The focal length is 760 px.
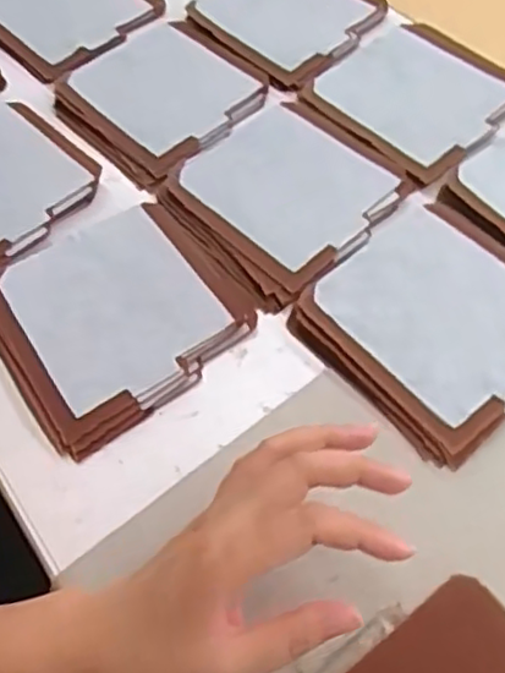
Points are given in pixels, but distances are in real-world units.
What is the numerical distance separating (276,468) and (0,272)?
25.2 cm

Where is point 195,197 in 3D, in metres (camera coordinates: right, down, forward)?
(-0.039, -0.097, 0.527)

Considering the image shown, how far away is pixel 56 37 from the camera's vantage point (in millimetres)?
694

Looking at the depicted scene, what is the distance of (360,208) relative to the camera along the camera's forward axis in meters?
0.503

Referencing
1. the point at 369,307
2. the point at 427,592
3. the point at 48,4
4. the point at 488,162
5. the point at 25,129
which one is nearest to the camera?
the point at 427,592

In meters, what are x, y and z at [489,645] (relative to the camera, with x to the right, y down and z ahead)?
(0.112, 0.144, 0.366)

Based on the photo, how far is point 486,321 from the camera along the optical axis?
44.8 cm

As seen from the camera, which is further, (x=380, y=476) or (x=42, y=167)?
(x=42, y=167)

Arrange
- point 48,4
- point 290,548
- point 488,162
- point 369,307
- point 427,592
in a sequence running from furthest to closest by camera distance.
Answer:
1. point 48,4
2. point 488,162
3. point 369,307
4. point 427,592
5. point 290,548

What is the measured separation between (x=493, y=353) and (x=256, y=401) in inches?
5.52

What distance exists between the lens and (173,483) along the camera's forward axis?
43.0 cm

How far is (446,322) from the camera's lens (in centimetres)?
45.2

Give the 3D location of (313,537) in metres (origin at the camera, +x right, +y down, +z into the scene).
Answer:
(0.026, 0.083, 0.325)

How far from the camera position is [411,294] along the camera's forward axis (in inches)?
18.38

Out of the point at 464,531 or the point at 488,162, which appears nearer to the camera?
the point at 464,531

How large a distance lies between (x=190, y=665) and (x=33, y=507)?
5.61 inches

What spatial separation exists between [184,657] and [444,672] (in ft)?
0.408

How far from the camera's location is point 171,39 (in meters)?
0.626

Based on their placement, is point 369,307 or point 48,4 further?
point 48,4

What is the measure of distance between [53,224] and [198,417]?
0.596 ft

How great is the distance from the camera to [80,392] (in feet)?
1.482

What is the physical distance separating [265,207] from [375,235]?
76mm

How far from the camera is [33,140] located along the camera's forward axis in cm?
57.4
